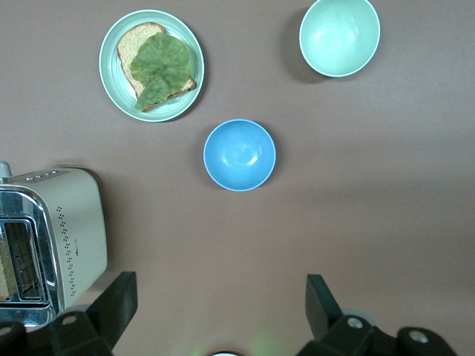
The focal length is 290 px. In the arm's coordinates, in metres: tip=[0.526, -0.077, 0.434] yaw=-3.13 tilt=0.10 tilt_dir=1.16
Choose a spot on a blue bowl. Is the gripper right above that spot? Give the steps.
Blue bowl: pixel (240, 147)
Going straight down, the gripper lands at: (243, 174)
Error right in the picture ~ -0.006 m
Error up in the picture ~ 0.053 m
Picture right, in the arm's axes = (cos(yaw), sin(yaw)) = (cos(-3.13), sin(-3.13)) = (-1.000, -0.012)
Picture up, in the arm's axes = (-sin(yaw), cos(yaw)) = (0.012, -1.000)
Move = error right * picture right + error up * picture up = -0.006 * (-1.000, -0.012) + 0.053 * (0.012, -1.000) = (0.007, -0.053) m
Goal = tip + move = (0.526, -0.077) + (0.007, -0.053) = (0.533, -0.130) m
Distance to move = sqrt(0.007**2 + (-0.053)**2) = 0.053 m
Lined up (within 0.02 m)? 0.053 >= 0.02, so no
